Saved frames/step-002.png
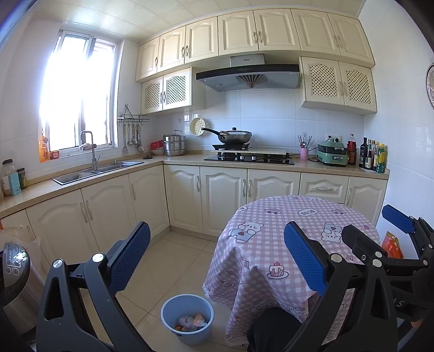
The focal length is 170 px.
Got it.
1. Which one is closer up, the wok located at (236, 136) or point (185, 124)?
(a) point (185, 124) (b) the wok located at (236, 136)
b
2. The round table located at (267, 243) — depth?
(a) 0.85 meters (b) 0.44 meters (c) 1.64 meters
b
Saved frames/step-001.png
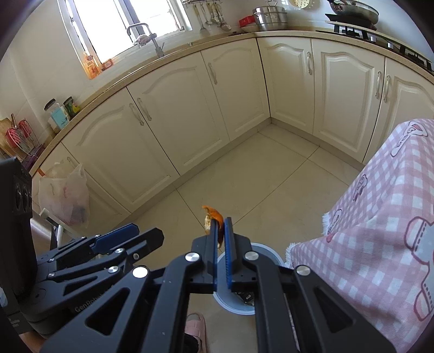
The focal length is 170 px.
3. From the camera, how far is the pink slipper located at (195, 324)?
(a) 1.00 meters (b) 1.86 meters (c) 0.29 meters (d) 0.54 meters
d
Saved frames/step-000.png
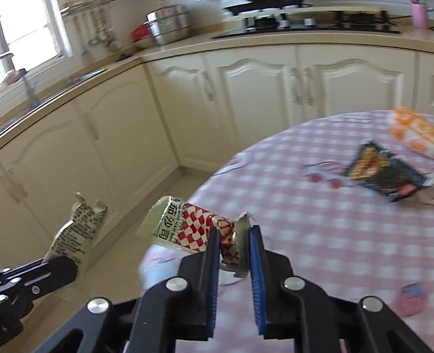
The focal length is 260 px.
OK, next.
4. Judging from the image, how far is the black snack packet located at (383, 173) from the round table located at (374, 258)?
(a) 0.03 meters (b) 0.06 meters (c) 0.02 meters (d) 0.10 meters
d
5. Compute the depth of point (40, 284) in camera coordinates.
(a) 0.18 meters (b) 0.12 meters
b
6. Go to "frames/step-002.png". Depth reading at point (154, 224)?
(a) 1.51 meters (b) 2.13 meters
a
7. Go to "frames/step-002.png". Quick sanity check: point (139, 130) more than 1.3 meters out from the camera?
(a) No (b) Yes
b
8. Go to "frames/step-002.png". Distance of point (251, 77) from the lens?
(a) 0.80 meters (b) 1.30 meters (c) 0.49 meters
b
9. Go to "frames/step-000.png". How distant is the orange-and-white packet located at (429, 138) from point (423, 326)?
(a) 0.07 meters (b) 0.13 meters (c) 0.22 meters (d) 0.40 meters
c
